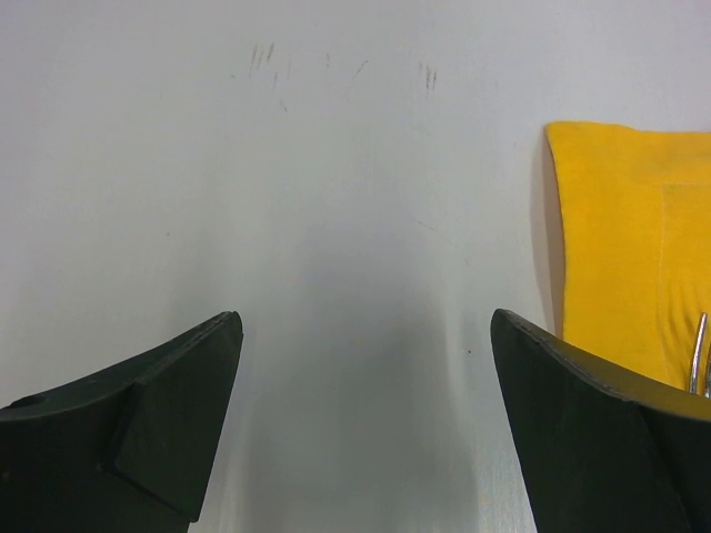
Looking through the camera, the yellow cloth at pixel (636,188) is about 20.3 cm away.
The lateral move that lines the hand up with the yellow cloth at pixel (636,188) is 12.8 cm to the right.
